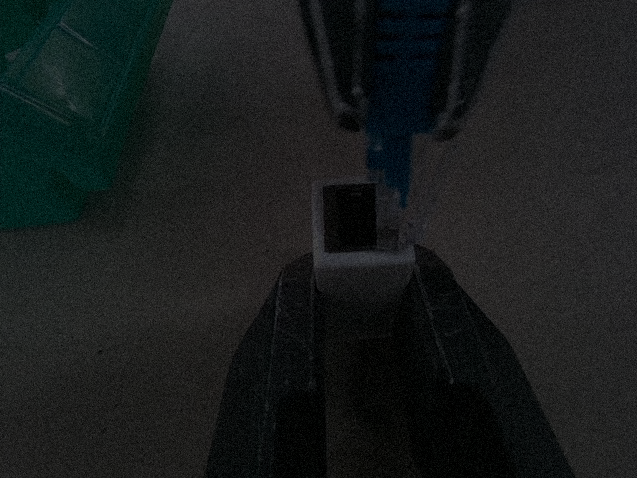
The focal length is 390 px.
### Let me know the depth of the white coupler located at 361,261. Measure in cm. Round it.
7 cm

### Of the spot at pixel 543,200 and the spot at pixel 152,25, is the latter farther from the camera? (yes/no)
Yes

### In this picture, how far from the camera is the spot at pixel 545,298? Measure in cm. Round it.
10 cm

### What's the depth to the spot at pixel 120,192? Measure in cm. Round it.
13 cm

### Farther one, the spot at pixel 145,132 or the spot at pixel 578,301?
The spot at pixel 145,132

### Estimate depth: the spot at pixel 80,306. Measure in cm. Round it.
11 cm

